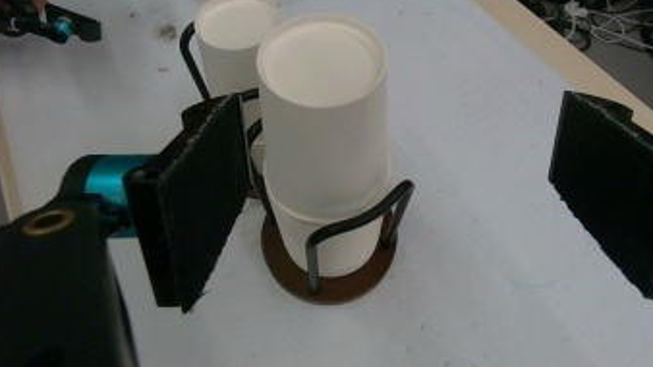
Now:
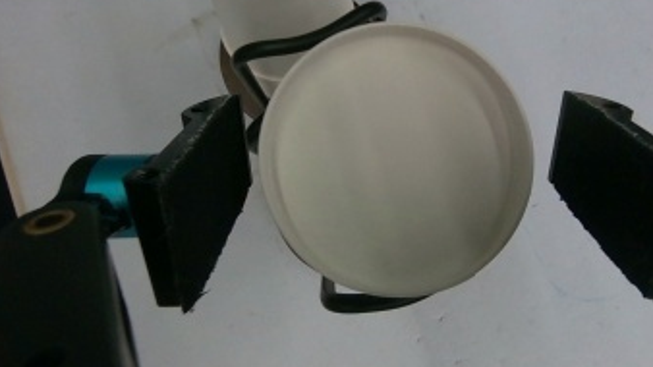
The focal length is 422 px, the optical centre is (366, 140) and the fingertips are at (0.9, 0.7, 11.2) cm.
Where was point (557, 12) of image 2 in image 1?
[454, 88]
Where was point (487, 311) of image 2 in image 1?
[461, 312]
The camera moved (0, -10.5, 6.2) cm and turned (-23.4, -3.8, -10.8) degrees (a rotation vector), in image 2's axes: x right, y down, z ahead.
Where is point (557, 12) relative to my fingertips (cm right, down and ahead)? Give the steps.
Match in image 1: (454, 88)
Lens distortion: small
Without the rotation = (454, 88) rotated by (23.4, 3.8, 10.8) degrees = (526, -85)
Disparity in y = -85 − 12 = -97 px
Pixels from centre = -85 − 140 = -225 px
Depth = (focal length × move down − pixels from centre × move ahead) ÷ disparity = (422 × (-10.5) − (-225) × 6.2) ÷ (-97) = (-4431 − (-1395)) ÷ (-97) = -3036 ÷ (-97) = 31.3 cm
Right of the camera ≈ 14.2 cm
Down from the camera ≈ -9.6 cm
From the fingertips = (right, down, depth) − fingertips = (14.2, -9.6, 31.3) − (0.9, 0.7, 11.2) = (13.3, -10.3, 20.1) cm
Between the fingers? no
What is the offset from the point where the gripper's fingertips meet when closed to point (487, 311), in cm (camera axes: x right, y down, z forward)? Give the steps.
Match in image 1: (461, 312)
Lens distortion: small
Without the rotation = (461, 312) rotated by (23.4, 3.8, 10.8) degrees = (466, 149)
Disparity in y = 149 − 311 = -162 px
Pixels from centre = 149 − 140 = 9 px
Depth = (focal length × move down − pixels from centre × move ahead) ÷ disparity = (422 × (-10.5) − 9 × 6.2) ÷ (-162) = (-4431 − 55.8) ÷ (-162) = -4486.8 ÷ (-162) = 27.7 cm
Right of the camera ≈ 8.0 cm
Down from the camera ≈ 11.4 cm
From the fingertips = (right, down, depth) − fingertips = (8.0, 11.4, 27.7) − (0.9, 0.7, 11.2) = (7.1, 10.7, 16.5) cm
Between the fingers? no
